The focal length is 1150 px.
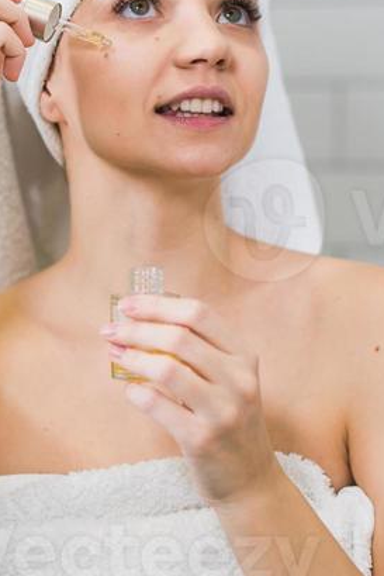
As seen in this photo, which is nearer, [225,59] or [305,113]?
[225,59]

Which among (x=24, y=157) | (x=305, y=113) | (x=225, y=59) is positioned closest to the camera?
(x=225, y=59)

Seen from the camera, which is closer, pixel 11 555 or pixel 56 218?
pixel 11 555

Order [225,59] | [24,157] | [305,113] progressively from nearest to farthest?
1. [225,59]
2. [24,157]
3. [305,113]

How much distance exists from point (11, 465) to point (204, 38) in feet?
1.25

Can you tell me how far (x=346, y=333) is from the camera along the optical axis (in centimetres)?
95

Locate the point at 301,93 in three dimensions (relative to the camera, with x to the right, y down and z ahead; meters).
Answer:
(0.13, -0.23, 1.37)

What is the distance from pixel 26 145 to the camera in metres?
1.10

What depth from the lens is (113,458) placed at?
3.06 feet

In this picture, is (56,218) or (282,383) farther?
(56,218)

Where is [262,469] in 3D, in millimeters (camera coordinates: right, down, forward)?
(46, 120, 772)

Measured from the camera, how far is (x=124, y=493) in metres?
0.90

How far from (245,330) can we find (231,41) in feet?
0.78

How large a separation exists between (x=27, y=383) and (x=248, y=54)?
33 centimetres

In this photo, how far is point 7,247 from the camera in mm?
1099

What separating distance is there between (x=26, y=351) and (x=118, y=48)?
27cm

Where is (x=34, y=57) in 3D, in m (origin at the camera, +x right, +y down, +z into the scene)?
(-0.13, -0.19, 0.96)

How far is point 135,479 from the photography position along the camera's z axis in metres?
0.90

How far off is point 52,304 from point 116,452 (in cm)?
15

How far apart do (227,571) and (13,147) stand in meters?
0.45

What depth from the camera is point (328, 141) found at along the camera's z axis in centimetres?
137

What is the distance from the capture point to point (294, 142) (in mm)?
1082

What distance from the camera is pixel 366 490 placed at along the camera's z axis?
908 mm
